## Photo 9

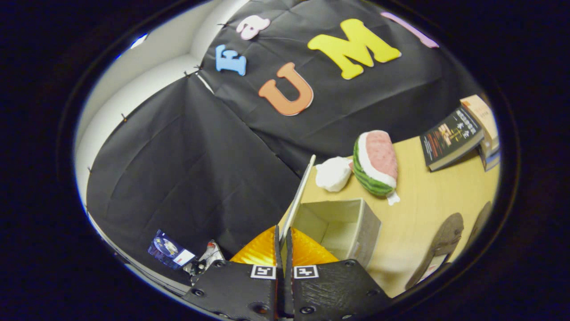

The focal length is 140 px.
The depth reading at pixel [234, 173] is 96.8 cm.
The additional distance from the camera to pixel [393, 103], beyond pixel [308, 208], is 7.6 cm.
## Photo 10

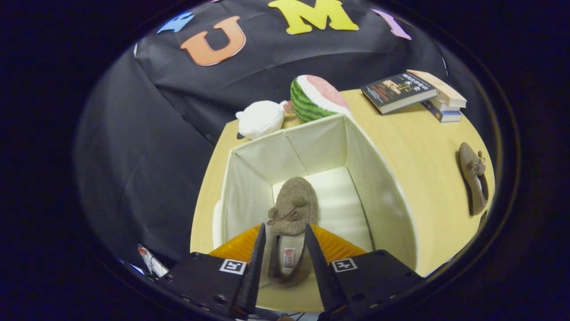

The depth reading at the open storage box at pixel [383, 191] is 13.4 cm.
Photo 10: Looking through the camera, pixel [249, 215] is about 19.6 cm away.
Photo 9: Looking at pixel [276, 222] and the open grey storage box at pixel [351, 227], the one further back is pixel [276, 222].
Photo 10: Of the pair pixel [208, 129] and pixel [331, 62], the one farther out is pixel [208, 129].
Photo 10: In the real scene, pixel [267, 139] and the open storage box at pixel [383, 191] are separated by 18.1 cm, point to point.
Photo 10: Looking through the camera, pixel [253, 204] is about 22.1 cm away.
